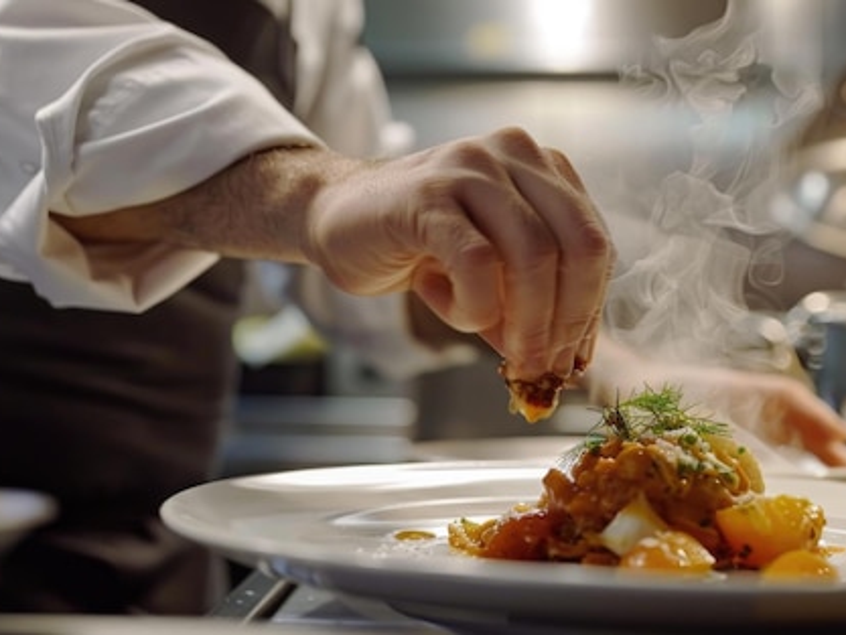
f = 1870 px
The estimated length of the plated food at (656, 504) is 12 cm.
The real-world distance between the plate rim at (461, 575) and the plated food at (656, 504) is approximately 13 cm.
